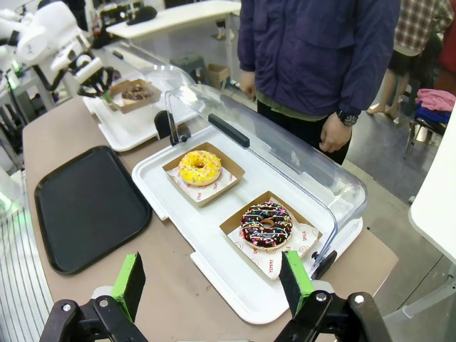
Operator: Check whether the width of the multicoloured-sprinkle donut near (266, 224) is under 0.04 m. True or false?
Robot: false
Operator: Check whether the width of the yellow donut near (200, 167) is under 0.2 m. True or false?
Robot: true
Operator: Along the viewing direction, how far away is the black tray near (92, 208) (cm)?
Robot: 56.8 cm
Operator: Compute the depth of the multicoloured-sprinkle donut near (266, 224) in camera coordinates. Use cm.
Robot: 46.7 cm
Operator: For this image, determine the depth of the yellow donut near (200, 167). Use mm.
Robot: 589 mm
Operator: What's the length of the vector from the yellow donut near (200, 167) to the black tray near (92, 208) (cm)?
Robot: 27.9 cm
